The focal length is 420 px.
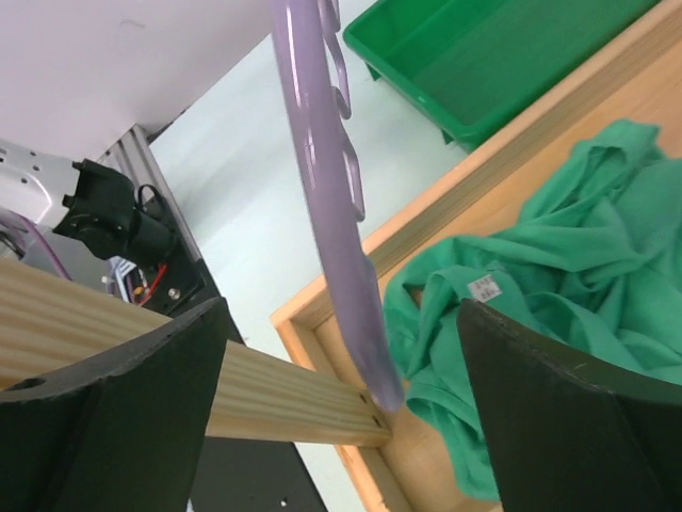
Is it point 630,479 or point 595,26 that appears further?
point 595,26

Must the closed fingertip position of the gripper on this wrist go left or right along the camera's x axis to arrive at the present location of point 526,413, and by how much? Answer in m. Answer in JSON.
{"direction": "right", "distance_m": 0.043}

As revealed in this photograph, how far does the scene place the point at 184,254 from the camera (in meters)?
0.542

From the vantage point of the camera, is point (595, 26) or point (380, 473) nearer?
point (380, 473)

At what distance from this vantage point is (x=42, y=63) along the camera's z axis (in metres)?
0.620

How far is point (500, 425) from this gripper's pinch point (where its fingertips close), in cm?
6.4

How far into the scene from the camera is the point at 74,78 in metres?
0.654

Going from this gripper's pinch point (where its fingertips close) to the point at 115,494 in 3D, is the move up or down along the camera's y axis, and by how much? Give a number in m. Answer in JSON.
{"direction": "down", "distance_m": 0.029}

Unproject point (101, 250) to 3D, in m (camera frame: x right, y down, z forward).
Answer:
(-0.282, -0.010, 0.477)

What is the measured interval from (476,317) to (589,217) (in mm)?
231

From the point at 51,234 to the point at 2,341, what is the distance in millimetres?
744

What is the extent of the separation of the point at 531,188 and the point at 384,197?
0.486 ft

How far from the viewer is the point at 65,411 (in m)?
0.065

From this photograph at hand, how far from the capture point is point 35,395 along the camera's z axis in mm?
67

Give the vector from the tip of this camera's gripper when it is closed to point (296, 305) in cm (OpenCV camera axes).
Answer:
(-4.4, 2.6, 23.4)

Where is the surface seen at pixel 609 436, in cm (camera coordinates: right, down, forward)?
(4.2, 2.8, 6.5)

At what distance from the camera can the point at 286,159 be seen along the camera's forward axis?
1.792ft

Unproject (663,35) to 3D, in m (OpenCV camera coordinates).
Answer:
(0.281, -0.196, 0.365)

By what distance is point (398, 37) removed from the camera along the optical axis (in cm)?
53.3

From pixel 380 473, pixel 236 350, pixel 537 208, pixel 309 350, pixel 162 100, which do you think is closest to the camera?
pixel 236 350

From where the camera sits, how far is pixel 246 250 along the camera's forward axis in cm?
51.2

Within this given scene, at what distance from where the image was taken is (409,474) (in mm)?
331

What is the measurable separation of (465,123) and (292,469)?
388 mm

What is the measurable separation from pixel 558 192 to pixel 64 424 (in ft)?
1.165

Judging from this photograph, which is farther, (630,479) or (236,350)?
(236,350)

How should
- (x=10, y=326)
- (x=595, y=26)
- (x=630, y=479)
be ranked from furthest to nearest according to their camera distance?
(x=595, y=26)
(x=10, y=326)
(x=630, y=479)

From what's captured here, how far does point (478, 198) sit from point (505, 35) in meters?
0.222
